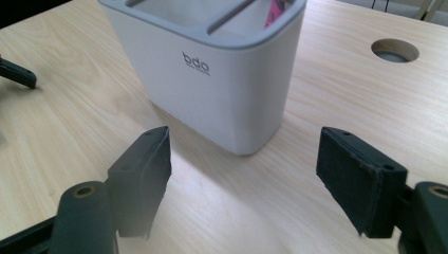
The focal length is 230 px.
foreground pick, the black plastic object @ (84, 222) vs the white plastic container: the black plastic object
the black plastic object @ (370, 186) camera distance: 8.1 cm
